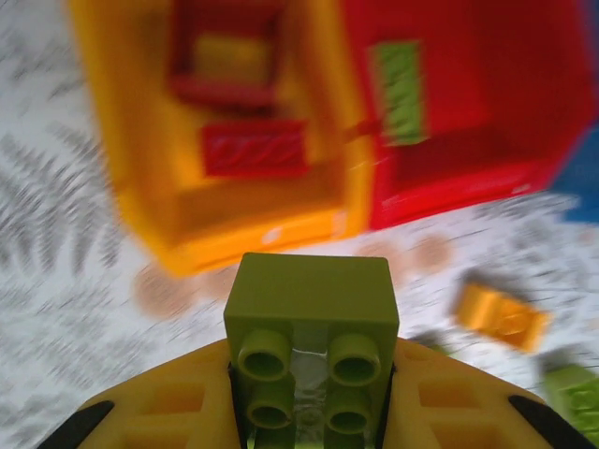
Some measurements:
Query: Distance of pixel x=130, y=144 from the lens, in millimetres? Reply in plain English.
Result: Measured from the camera, pixel x=130, y=144 is 179 mm away.
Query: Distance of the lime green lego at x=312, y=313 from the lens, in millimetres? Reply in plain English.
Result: Measured from the camera, the lime green lego at x=312, y=313 is 66 mm away.
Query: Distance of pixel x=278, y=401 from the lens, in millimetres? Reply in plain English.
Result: Measured from the camera, pixel x=278, y=401 is 71 mm away.
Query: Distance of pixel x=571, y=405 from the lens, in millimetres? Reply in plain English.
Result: Measured from the camera, pixel x=571, y=405 is 257 mm away.
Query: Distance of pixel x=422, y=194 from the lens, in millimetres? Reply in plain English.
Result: Measured from the camera, pixel x=422, y=194 is 210 mm away.
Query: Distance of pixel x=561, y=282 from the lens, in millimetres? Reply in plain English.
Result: Measured from the camera, pixel x=561, y=282 is 270 mm away.
